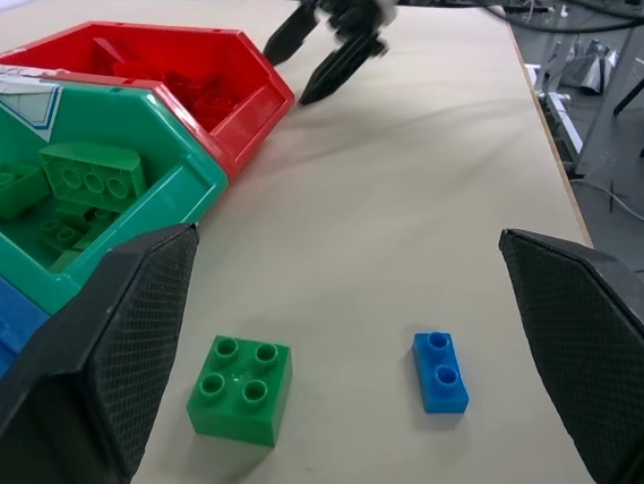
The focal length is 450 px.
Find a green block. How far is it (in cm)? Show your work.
Pixel: (237, 401)
Opposite edges: (231, 438), (248, 341)
Size in the image = √((248 − 231)² + (438 − 341)²) = 98 px
True size ≈ 3.5 cm
Depth = focal length × true size / size in the image = 450 × 3.5 / 98 = 16.1 cm
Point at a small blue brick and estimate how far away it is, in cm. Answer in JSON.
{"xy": [444, 390], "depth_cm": 16.4}
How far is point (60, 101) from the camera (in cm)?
23.9
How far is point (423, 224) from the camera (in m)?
0.26
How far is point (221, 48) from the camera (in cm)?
32.9
